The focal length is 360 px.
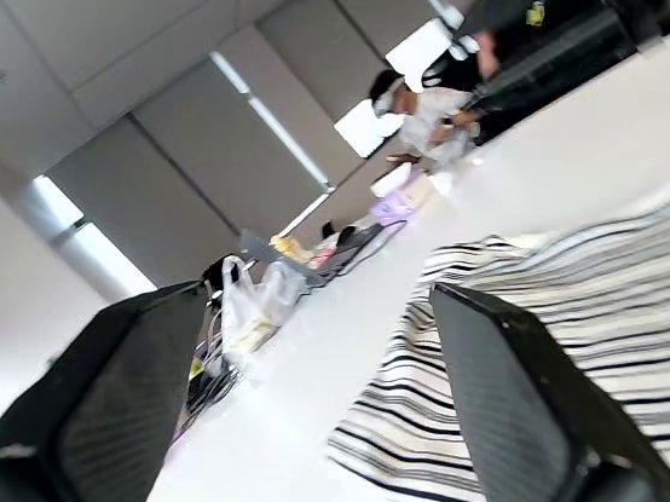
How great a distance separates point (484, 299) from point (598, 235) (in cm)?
22.3

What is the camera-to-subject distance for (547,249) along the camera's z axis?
278 millimetres

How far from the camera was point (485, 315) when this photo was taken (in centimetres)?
7.0

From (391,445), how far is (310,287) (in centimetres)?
77.2

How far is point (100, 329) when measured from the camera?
65mm

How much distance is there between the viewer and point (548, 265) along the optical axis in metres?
0.263

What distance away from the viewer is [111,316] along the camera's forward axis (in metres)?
0.068

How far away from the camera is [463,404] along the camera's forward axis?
8.0 centimetres

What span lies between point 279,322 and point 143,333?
2.883 ft

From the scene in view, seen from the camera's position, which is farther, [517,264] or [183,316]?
[517,264]

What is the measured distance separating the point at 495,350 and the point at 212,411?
78.9 cm

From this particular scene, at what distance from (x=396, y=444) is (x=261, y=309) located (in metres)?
0.732

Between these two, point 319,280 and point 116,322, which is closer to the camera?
point 116,322

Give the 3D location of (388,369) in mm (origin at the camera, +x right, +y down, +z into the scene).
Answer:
(45, 100, 301)

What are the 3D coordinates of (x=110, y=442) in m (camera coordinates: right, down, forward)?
(-0.037, 0.031, 0.057)

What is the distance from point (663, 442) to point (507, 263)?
0.639 ft

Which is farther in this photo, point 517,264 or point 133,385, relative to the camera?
point 517,264

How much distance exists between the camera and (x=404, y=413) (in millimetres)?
237

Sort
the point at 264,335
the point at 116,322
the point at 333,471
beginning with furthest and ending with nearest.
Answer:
the point at 264,335 > the point at 333,471 > the point at 116,322

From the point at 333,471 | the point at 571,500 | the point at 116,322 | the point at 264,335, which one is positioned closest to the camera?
the point at 571,500

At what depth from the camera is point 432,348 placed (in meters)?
0.283

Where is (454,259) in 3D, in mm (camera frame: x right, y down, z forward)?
(127, 10, 393)

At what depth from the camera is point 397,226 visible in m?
0.838
